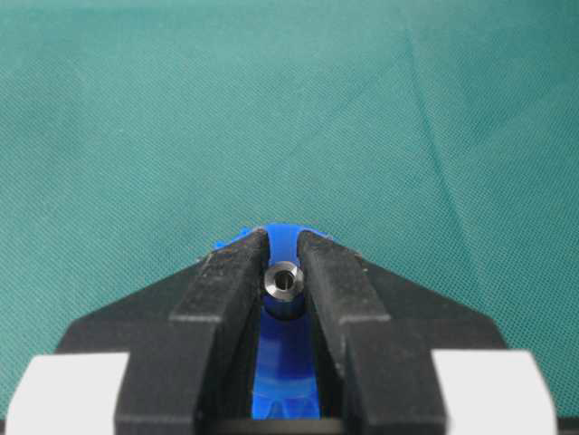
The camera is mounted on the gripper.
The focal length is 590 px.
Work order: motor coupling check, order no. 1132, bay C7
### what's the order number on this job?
1132

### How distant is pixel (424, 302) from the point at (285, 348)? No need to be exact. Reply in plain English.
A string stretched from the point at (285, 348) to pixel (424, 302) would measure 0.09 m.

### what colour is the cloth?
Green

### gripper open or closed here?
Nearly closed, small gap at the tips

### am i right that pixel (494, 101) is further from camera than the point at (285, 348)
yes

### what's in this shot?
Two black gripper fingers are around a small silvery cylinder with a hole in its end, with a blue part behind it and creased green fabric in the background.

